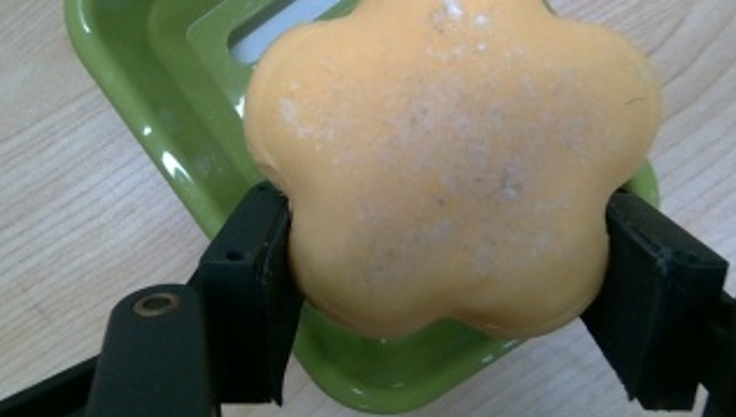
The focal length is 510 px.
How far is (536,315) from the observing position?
0.254ft

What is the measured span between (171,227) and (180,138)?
4.3 centimetres

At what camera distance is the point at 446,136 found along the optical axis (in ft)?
0.239

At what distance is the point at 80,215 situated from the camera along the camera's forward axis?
5.97 inches

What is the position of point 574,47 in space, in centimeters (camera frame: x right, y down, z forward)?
(3.0, -2.4, 7.3)

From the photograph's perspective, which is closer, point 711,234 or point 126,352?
point 126,352

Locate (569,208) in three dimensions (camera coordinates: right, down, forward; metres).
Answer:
(0.031, 0.000, 0.075)

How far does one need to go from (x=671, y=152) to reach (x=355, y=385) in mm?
109

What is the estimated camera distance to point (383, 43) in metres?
0.074

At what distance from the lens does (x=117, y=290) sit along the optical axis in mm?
154

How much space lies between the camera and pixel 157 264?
15.2cm

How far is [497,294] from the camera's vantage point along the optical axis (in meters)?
0.076

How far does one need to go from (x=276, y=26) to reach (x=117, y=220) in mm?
73

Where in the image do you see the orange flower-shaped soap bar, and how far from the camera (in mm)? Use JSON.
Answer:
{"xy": [450, 136], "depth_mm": 73}

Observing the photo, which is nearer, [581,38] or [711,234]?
[581,38]

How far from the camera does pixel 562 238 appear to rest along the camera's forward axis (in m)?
0.076

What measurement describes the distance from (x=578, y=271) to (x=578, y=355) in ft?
0.280

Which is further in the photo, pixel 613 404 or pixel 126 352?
pixel 613 404
